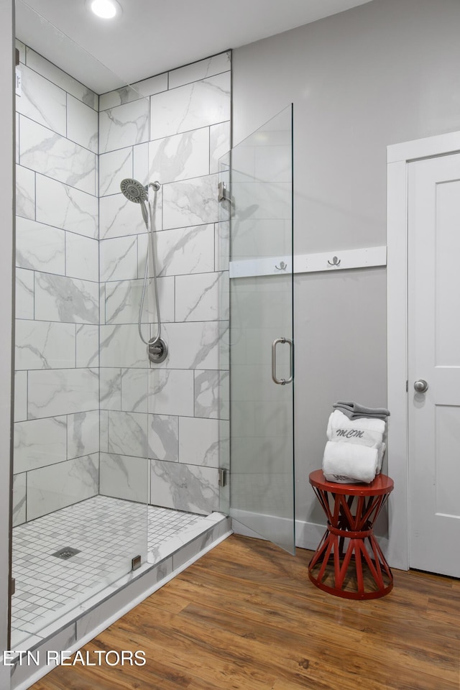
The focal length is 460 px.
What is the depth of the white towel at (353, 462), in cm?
190.9
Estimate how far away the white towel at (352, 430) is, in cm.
199.5
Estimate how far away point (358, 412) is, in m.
2.072
